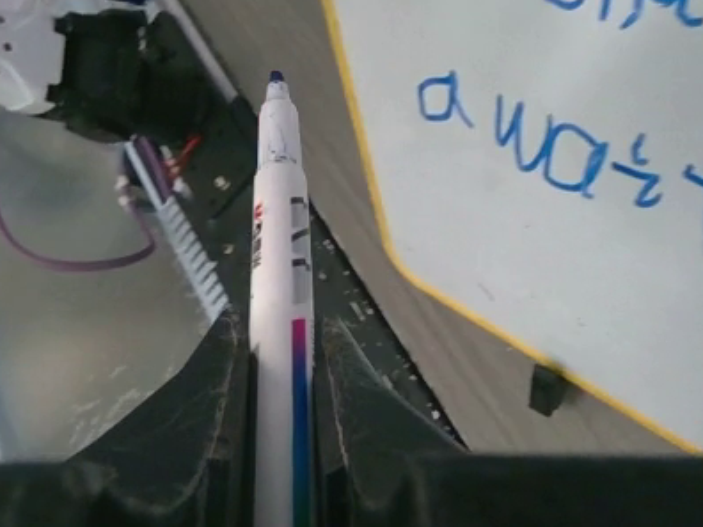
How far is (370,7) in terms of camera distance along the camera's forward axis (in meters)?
0.338

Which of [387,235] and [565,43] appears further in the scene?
[387,235]

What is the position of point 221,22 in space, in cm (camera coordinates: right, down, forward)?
(-11.0, -20.3, 63.4)

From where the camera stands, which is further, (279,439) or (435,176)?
(435,176)

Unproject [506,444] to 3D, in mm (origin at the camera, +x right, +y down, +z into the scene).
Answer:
(90, 105, 460)

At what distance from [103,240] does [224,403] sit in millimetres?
647

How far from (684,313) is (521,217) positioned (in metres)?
0.080

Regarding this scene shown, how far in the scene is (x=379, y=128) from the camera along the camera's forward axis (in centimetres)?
39.7

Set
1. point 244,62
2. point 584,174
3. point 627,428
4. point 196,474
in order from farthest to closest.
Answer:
1. point 244,62
2. point 627,428
3. point 584,174
4. point 196,474

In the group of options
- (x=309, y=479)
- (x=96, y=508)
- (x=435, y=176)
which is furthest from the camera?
(x=435, y=176)

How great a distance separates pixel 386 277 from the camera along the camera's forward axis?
518 mm

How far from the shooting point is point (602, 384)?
39.3 centimetres

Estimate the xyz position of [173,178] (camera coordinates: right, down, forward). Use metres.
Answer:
(-0.154, -0.073, 0.650)

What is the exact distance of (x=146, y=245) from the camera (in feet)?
2.191

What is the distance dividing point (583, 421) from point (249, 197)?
293 millimetres

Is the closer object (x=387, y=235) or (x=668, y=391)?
(x=668, y=391)

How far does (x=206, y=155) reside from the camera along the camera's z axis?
0.622m

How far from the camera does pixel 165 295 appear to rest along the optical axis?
2.121ft

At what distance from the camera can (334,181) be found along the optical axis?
54.8 cm

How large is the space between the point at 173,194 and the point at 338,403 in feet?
1.890

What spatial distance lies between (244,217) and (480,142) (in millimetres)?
289

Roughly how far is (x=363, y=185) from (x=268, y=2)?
18.2 centimetres

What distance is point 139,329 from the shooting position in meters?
0.663
